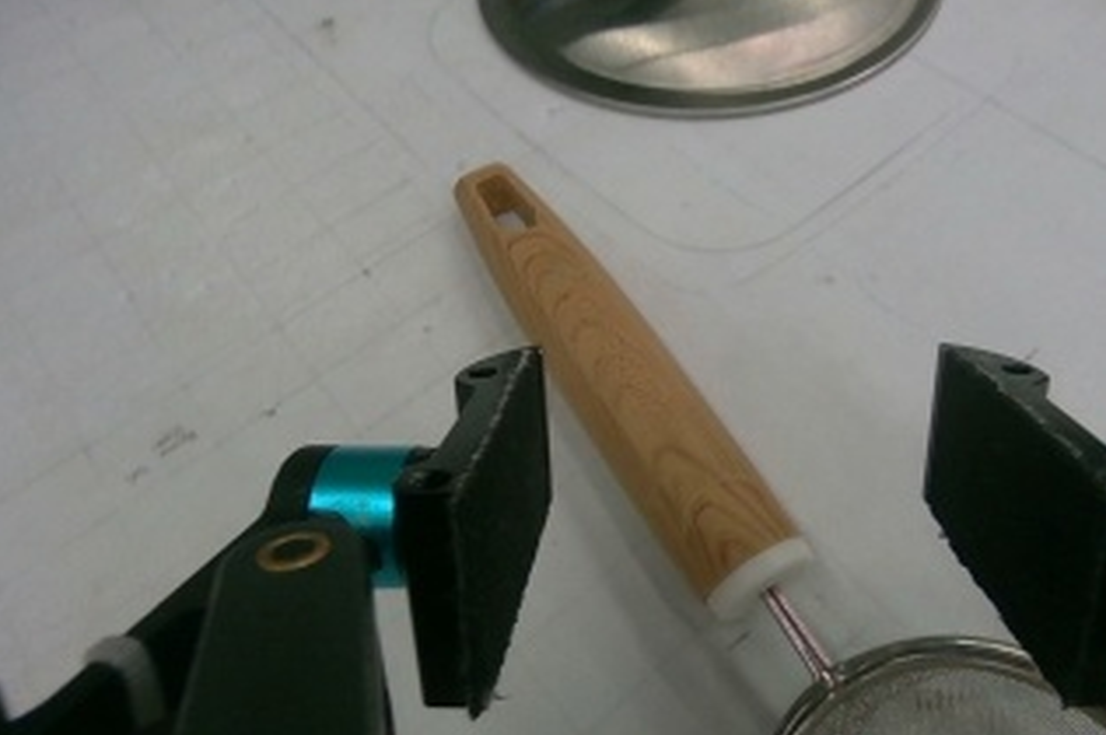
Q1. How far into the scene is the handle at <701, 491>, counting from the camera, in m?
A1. about 0.131m

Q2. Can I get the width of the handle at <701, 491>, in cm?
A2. about 2.1cm

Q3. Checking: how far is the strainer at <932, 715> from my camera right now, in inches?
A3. about 5.0in

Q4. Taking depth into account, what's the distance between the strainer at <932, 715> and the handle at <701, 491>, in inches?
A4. about 2.1in

